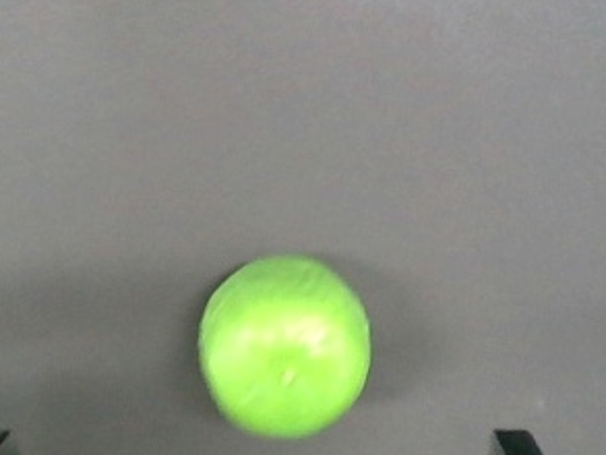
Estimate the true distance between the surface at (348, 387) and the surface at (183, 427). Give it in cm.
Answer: approx. 10.9 cm
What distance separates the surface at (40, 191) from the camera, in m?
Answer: approx. 0.379 m
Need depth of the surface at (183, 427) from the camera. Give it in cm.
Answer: approx. 40.4 cm
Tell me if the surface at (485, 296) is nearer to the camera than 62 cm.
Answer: yep
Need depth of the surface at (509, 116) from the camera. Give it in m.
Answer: approx. 0.381 m
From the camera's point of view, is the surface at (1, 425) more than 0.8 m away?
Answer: nope
